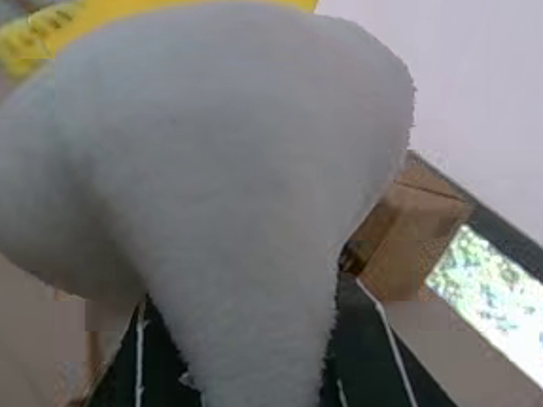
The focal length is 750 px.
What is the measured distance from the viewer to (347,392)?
0.207 feet

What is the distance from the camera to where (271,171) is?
7.1cm

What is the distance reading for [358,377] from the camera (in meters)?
0.065

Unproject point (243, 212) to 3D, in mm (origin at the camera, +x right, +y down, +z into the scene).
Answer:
(-3, 1, 68)

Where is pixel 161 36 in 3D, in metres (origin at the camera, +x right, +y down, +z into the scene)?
(-0.012, -0.017, 0.078)

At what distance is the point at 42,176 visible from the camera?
0.256ft

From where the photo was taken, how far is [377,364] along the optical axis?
6.7cm

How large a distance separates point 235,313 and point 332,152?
2.2cm

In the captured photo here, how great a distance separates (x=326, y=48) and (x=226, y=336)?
0.125 feet

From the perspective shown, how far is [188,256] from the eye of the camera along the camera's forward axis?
67 millimetres

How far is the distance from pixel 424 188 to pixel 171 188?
1.629 ft

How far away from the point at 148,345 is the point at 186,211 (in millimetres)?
12

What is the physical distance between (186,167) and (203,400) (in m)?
0.021

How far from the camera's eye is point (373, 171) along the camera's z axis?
88mm

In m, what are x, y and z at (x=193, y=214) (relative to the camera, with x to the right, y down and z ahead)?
(-0.007, 0.001, 0.067)

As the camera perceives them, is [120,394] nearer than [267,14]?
Yes

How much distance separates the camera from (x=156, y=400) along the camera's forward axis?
60 mm

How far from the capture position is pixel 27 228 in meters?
0.082
